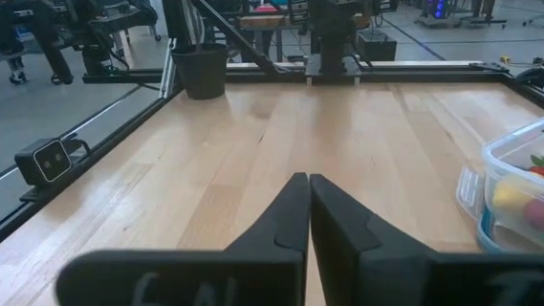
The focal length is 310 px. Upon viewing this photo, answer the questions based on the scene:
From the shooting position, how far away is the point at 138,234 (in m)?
0.326

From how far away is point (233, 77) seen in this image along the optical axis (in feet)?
2.502

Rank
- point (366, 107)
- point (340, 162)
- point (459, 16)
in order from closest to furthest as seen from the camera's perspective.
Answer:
point (340, 162) → point (366, 107) → point (459, 16)

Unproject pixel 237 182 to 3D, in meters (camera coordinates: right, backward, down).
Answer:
(-0.044, -0.399, 0.037)

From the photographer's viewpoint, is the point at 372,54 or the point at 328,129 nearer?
the point at 328,129

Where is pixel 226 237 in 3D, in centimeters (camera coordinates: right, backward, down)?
(-4.6, -31.6, 8.5)

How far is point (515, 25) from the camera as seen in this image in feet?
14.116

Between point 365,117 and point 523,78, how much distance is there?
362 mm

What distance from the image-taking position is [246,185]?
0.392 m

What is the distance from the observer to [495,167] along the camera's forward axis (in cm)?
25.8

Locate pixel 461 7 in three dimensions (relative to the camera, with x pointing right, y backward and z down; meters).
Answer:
(2.778, -4.393, -2.137)

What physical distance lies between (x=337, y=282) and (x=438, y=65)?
32.47 inches

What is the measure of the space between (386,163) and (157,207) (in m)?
0.299

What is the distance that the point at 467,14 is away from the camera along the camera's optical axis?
14.504 feet

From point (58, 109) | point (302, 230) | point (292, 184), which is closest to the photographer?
point (302, 230)

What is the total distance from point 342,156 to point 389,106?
21.7cm

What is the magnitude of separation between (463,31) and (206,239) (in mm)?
5176

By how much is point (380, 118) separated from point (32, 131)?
10.301ft

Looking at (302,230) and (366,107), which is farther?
(366,107)

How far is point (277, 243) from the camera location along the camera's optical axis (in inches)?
2.42

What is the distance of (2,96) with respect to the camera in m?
3.654

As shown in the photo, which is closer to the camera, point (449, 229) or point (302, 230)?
point (302, 230)

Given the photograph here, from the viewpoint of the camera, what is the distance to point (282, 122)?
1.811ft
